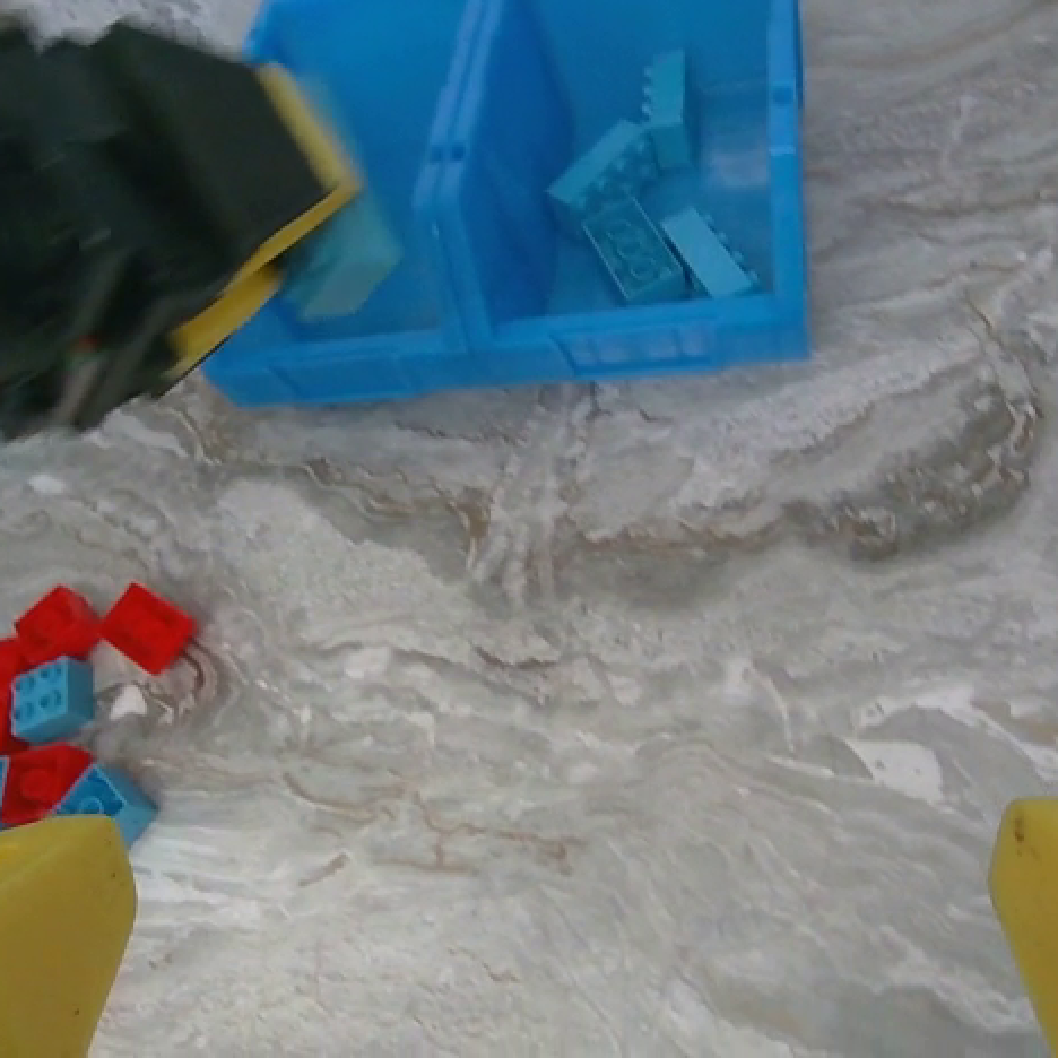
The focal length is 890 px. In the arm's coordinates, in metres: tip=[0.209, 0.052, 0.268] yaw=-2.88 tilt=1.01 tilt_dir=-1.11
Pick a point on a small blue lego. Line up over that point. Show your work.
Small blue lego: at (109, 792)
Where the gripper would land: (782, 976)
Gap right in the picture ≈ -0.289 m
Gap up in the picture ≈ 0.081 m
Picture right, in the arm's axes = (cos(yaw), sin(yaw)) = (cos(-2.88), sin(-2.88)) = (-0.966, -0.259)
Picture up, in the arm's axes = (-sin(yaw), cos(yaw)) = (0.259, -0.966)
Move = gap right × picture right + gap up × picture up = -0.289 × (-0.966, -0.259) + 0.081 × (0.259, -0.966) = (0.300, -0.003) m
New position = tip + move = (0.209, 0.052) + (0.300, -0.003) = (0.509, 0.049) m
Length of the move = √(0.300² + (-0.003)²) = 0.300 m
Lined up to begin with (within 0.02 m)? 0.300 ≥ 0.02, so no
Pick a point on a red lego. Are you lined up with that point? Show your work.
Red lego: at (145, 627)
Where the gripper would land: (782, 976)
Gap right in the picture ≈ -0.284 m
Gap up in the picture ≈ 0.160 m
Picture right, in the arm's axes = (cos(yaw), sin(yaw)) = (cos(-2.88), sin(-2.88)) = (-0.966, -0.259)
Picture up, in the arm's axes = (-sin(yaw), cos(yaw)) = (0.259, -0.966)
Move = gap right × picture right + gap up × picture up = -0.284 × (-0.966, -0.259) + 0.160 × (0.259, -0.966) = (0.316, -0.081) m
New position = tip + move = (0.209, 0.052) + (0.316, -0.081) = (0.525, -0.029) m
Length of the move = √(0.316² + (-0.081)²) = 0.326 m
Lined up (within 0.02 m)? 0.326 ≥ 0.02, so no
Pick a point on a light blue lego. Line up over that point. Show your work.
Light blue lego: at (55, 706)
Where the gripper would land: (782, 976)
Gap right in the picture ≈ -0.330 m
Gap up in the picture ≈ 0.125 m
Picture right, in the arm's axes = (cos(yaw), sin(yaw)) = (cos(-2.88), sin(-2.88)) = (-0.966, -0.259)
Picture up, in the arm's axes = (-sin(yaw), cos(yaw)) = (0.259, -0.966)
Move = gap right × picture right + gap up × picture up = -0.330 × (-0.966, -0.259) + 0.125 × (0.259, -0.966) = (0.351, -0.035) m
New position = tip + move = (0.209, 0.052) + (0.351, -0.035) = (0.560, 0.017) m
Length of the move = √(0.351² + (-0.035)²) = 0.353 m
Lined up to begin with (within 0.02 m)? 0.353 ≥ 0.02, so no
